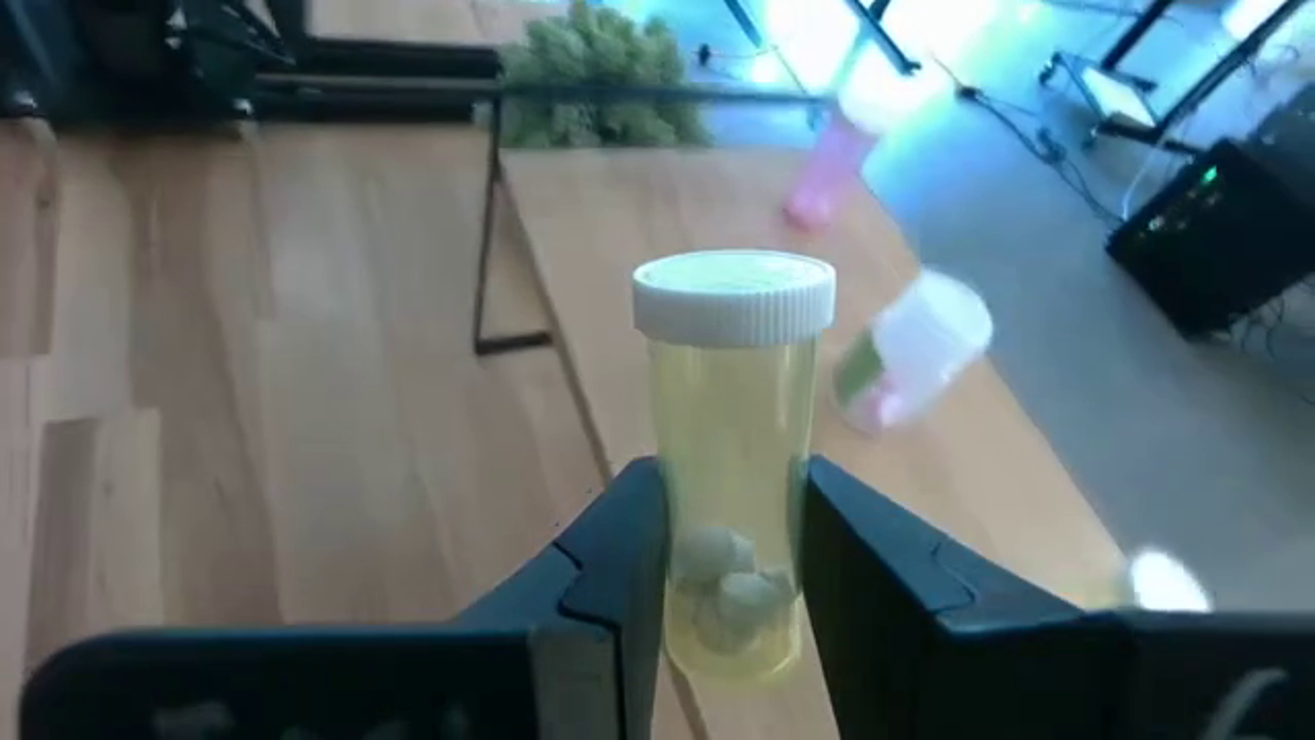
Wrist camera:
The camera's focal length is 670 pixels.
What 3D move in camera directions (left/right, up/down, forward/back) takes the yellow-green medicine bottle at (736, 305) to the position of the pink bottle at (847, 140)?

6.9 cm right, then 9.3 cm up, then 21.2 cm forward.

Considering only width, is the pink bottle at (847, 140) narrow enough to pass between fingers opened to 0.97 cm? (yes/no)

No.

